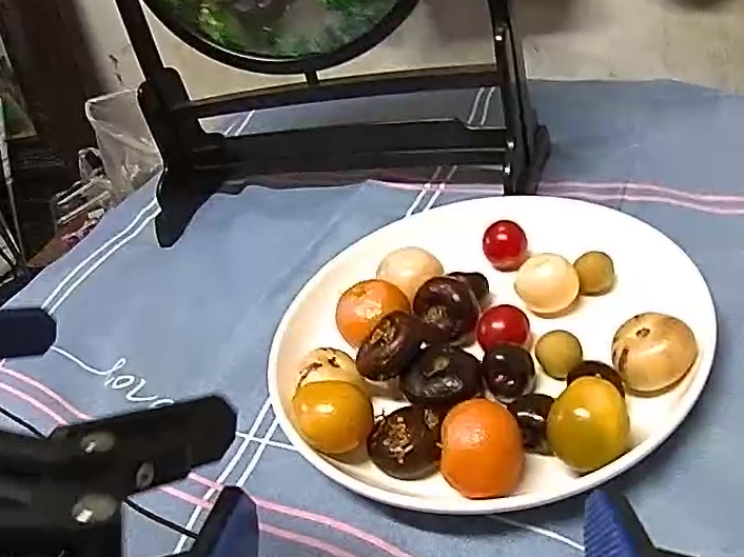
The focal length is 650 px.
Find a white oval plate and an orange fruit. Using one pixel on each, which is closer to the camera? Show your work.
White oval plate: at (658, 275), depth ≈ 37.6 cm
Orange fruit: at (483, 455), depth ≈ 28.4 cm
Compare the depths: 28.4 < 37.6
Answer: orange fruit
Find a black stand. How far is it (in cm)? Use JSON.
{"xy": [201, 160], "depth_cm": 61.5}
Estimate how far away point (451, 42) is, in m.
1.133
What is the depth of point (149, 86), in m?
0.549
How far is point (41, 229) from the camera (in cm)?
161.0
